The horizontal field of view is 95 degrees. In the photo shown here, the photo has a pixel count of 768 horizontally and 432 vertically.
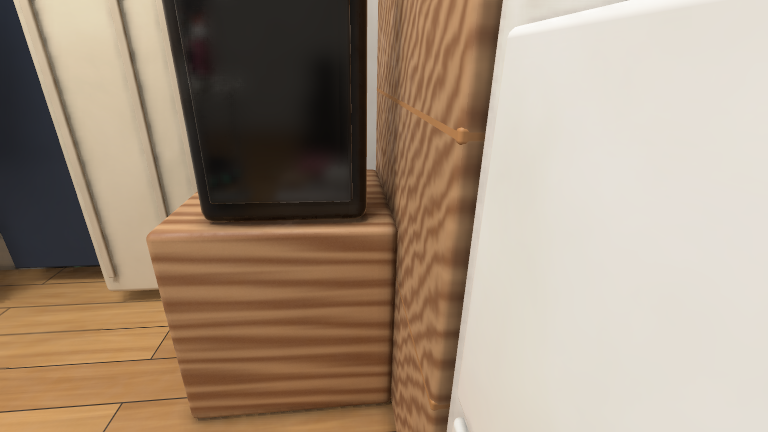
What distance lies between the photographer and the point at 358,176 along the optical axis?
2.212 ft

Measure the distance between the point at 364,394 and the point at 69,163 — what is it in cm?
104.5

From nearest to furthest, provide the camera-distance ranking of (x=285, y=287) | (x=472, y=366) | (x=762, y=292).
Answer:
(x=762, y=292) < (x=472, y=366) < (x=285, y=287)

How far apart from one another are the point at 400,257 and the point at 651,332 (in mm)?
555

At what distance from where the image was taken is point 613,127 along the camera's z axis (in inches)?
5.98

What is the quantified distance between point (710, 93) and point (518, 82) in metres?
0.131

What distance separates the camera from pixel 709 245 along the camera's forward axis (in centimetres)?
11.3

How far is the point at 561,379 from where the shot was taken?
0.193 meters

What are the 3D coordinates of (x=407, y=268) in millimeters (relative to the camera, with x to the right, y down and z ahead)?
(41, 91, 611)

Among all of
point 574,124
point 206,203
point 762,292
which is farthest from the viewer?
point 206,203

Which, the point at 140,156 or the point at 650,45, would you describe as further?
the point at 140,156

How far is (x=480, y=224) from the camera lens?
33.3 centimetres

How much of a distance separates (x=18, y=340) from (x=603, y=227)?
1.520 meters

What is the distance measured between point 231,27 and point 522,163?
0.518 m

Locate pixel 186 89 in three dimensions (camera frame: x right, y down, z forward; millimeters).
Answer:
(-325, -208, 583)

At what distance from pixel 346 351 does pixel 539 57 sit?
2.390ft

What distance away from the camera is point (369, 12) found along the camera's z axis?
1.201m

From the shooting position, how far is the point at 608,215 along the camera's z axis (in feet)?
0.512

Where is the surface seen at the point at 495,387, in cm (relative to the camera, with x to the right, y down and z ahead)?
(8.8, 13.5, 27.9)

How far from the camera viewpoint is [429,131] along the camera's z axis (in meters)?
0.437

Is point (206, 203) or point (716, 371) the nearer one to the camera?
point (716, 371)

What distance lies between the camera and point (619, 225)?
15.0 cm

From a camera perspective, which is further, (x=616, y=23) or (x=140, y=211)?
(x=140, y=211)
